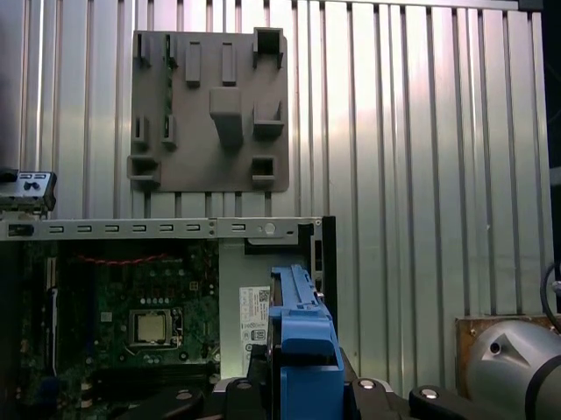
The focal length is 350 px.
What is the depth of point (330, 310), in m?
0.297
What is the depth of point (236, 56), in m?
0.463
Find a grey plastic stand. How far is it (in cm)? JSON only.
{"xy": [240, 126], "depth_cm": 37.9}
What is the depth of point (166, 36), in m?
0.439
